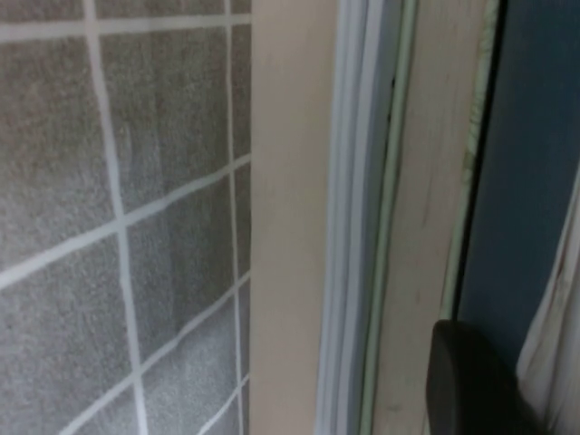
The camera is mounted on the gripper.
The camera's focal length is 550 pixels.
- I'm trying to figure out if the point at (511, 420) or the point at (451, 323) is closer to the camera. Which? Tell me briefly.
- The point at (511, 420), it seems.
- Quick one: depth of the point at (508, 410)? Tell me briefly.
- About 3 in from the camera.
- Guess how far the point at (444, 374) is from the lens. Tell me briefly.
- Depth: 4 in.
